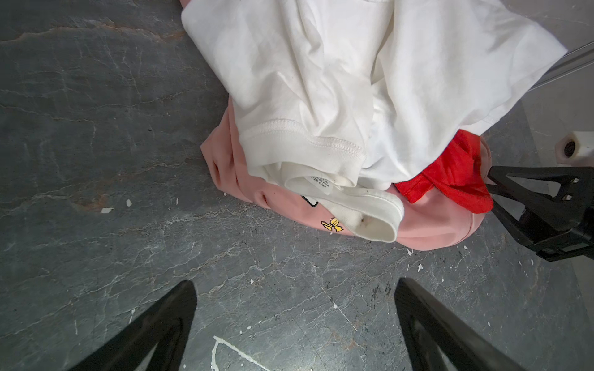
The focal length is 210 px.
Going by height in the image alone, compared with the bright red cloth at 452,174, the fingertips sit lower.
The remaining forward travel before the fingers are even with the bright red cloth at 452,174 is 0.169 m.
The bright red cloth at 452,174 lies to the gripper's right.
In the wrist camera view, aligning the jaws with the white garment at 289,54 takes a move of 0.003 m to the left and 0.095 m up.
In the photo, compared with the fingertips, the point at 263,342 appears lower.
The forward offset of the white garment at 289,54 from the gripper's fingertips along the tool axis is 0.123 m.
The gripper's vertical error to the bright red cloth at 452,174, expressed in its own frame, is 0.024 m down.
